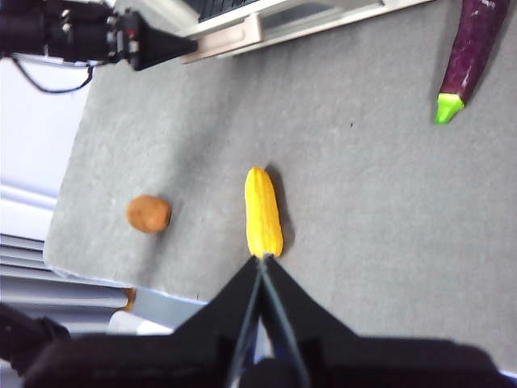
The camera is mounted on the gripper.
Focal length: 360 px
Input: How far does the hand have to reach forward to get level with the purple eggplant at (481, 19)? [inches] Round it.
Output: 11 in
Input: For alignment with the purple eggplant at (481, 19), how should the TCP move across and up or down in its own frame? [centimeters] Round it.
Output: 22 cm right and 10 cm up
